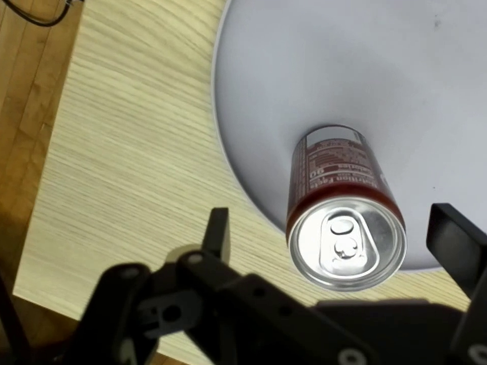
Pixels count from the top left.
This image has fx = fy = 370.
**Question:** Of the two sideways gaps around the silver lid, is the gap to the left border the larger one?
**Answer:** yes

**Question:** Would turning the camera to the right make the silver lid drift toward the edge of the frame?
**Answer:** no

